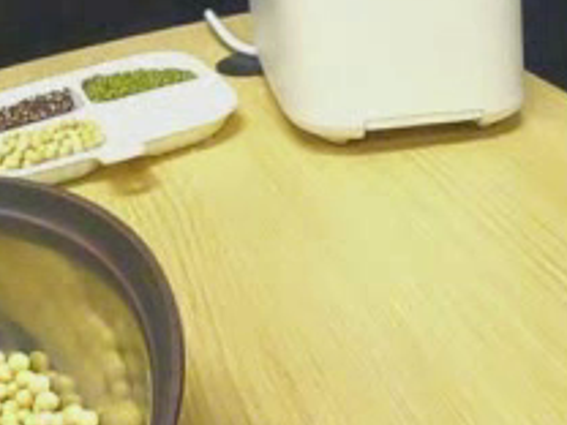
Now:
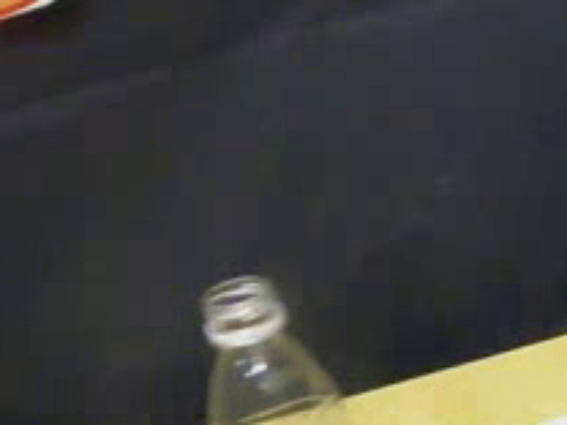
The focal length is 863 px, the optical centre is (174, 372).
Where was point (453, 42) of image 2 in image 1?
out of view
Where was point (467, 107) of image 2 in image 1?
out of view
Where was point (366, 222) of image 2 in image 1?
out of view
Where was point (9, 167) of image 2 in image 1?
out of view
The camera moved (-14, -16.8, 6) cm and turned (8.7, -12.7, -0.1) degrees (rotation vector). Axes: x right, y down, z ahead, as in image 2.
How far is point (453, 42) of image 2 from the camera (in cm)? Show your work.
Match in image 1: out of view, so can't triangulate
Depth by eye: about 53.1 cm
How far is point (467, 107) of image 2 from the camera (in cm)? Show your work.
Match in image 1: out of view, so can't triangulate
Depth by eye: about 55.4 cm
